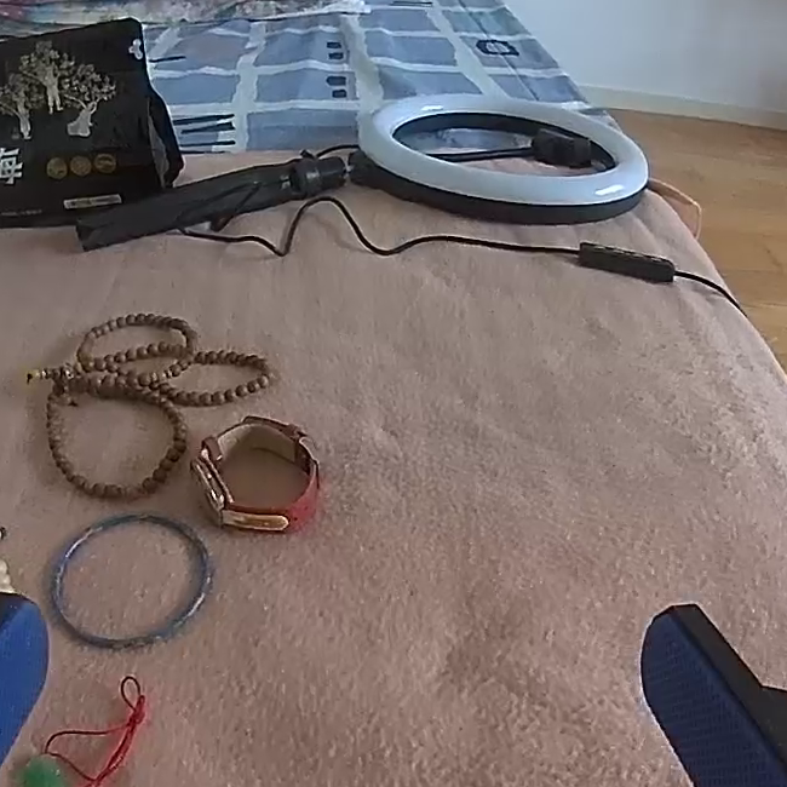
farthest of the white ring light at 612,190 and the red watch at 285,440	The white ring light
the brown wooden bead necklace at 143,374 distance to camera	39.2 cm
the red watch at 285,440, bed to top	1.7 cm
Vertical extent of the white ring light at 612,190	3.4 cm
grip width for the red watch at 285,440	5.8 cm
